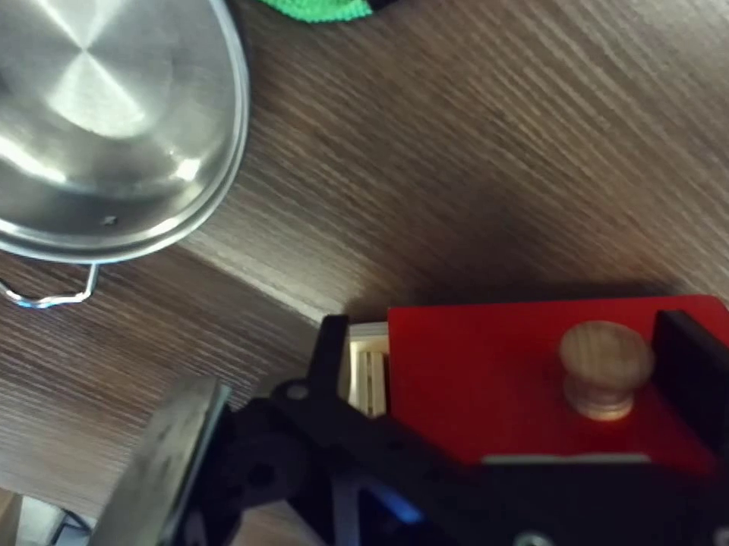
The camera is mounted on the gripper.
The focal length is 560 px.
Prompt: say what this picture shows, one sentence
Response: A gripper is positioned over a red-topped object with a round knob, with a shiny metal pan nearby on a brown wood-grain surface.

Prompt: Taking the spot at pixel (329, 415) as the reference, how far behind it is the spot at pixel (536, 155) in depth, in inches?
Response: about 2.7 in

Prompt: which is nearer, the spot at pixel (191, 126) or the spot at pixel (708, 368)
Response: the spot at pixel (708, 368)

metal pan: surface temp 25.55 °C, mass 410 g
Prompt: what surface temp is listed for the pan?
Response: 25.55 °C

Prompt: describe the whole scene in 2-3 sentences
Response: A brown wood-grain surface fills most of the view, with a shiny round metal pan at the upper left and a bit of green fabric-like material at the top edge. At the lower right is a flat red panel with a round knob, next to a pale wooden part. Dark gripper parts cover much of the bottom of the frame.

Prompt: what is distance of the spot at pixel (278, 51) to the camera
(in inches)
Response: about 6.3 in

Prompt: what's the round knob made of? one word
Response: Wood

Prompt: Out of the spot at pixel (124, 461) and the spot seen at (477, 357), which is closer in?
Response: the spot seen at (477, 357)

